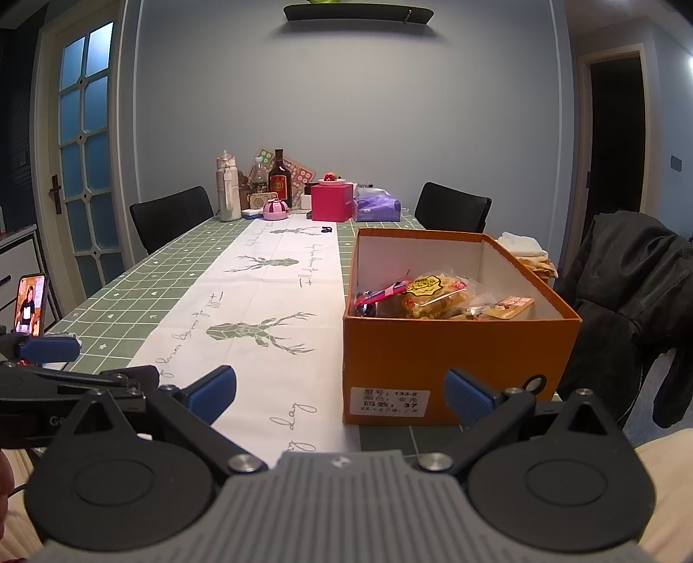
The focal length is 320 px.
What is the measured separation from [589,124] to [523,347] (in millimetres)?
3081

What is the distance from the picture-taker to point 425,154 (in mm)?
1252

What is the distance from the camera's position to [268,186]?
1282 mm

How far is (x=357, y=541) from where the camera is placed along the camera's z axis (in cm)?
3.7

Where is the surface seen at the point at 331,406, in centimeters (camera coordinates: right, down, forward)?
(-1.0, 11.4, 30.9)

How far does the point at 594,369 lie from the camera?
1.794ft

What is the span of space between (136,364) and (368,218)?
84.9 cm

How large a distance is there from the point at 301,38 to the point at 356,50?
235mm

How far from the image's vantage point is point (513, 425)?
6.9 cm

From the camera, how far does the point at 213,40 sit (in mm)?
1015

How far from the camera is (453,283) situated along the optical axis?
1.279 feet

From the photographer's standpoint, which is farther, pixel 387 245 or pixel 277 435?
pixel 387 245

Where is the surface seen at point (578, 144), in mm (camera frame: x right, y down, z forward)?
(2101, -1311, 2093)

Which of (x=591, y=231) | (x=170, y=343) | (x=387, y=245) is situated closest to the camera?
(x=170, y=343)

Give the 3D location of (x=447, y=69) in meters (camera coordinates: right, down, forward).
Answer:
(0.450, -0.945, 1.090)

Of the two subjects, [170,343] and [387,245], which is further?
[387,245]

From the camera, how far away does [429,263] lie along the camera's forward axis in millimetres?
514

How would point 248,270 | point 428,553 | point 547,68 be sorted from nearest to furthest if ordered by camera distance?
point 428,553, point 248,270, point 547,68

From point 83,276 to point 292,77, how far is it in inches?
68.69

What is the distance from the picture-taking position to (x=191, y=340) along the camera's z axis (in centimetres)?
41.1

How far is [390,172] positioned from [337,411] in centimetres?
117.8

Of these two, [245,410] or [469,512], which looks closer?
[469,512]

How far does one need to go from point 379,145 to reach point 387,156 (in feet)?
0.18
